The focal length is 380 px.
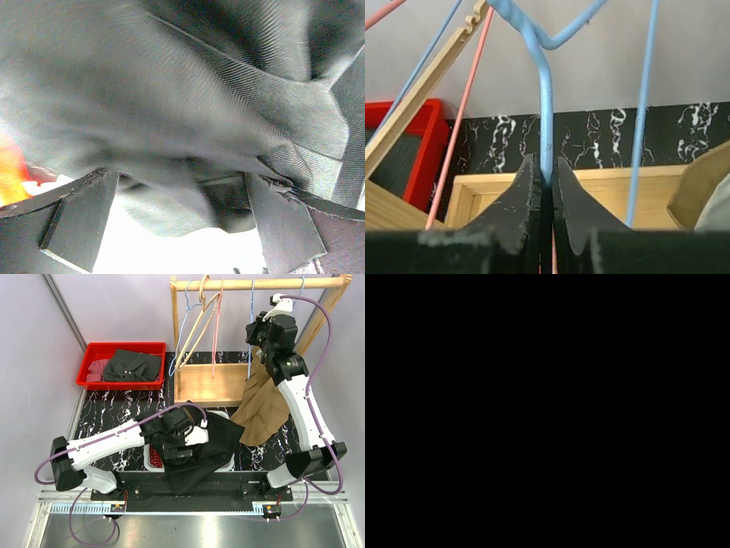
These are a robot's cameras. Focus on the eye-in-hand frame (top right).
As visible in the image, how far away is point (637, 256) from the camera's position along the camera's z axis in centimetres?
3.3

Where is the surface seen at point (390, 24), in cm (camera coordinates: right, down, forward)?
(-23.2, -16.6, 55.0)

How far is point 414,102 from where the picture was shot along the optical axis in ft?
0.866

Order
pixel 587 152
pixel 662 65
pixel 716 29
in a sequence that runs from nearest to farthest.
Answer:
pixel 716 29, pixel 662 65, pixel 587 152

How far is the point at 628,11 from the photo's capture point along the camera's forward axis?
49.2 centimetres

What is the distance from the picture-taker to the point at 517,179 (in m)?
0.117

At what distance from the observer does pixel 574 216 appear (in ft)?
0.286

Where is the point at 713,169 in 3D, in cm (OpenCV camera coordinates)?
(12.3, 2.4, 28.0)

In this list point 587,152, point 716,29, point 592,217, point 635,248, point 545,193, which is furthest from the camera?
point 587,152

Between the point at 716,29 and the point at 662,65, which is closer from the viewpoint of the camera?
the point at 716,29

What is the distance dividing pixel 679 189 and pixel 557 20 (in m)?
0.323

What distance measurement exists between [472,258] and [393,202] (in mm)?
431

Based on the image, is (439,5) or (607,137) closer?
(439,5)

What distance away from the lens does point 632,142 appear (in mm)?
638

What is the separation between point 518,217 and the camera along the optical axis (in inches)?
3.46

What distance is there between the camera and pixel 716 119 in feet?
2.033

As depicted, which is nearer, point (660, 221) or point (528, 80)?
point (660, 221)

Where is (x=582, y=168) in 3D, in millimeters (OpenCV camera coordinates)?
(59, 52, 637)

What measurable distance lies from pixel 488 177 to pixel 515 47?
0.213m

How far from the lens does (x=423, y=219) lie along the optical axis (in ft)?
1.576

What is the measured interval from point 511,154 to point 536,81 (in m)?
0.142

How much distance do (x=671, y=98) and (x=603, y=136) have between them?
5.23 inches
